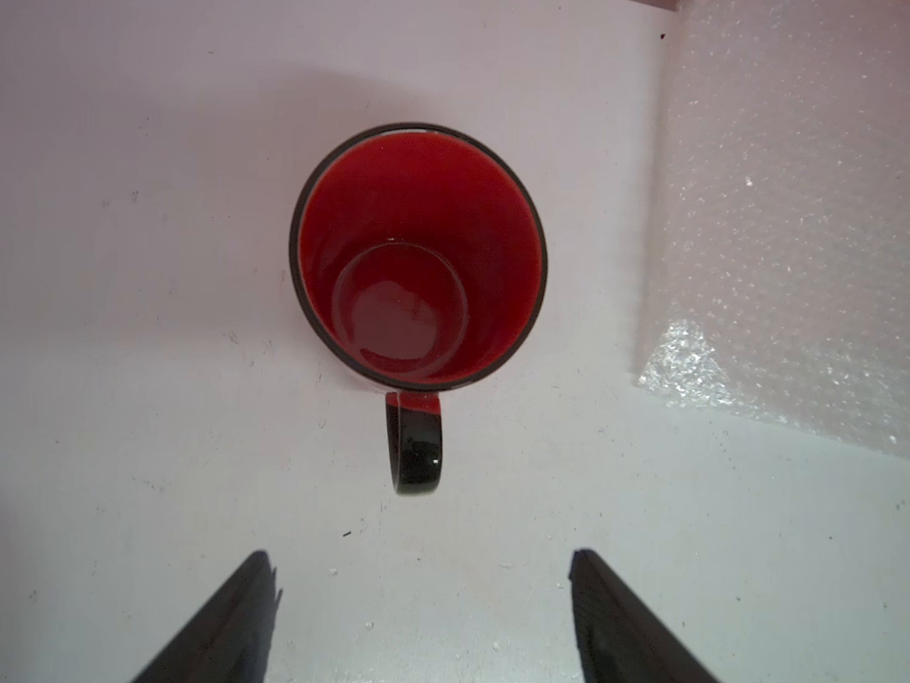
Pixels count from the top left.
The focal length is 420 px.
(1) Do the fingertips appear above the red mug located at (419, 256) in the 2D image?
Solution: Nope.
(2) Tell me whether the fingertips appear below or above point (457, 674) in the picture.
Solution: Above.
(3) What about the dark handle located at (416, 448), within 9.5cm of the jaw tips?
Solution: Yep.
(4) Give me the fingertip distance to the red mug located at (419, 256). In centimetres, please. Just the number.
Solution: 15.9
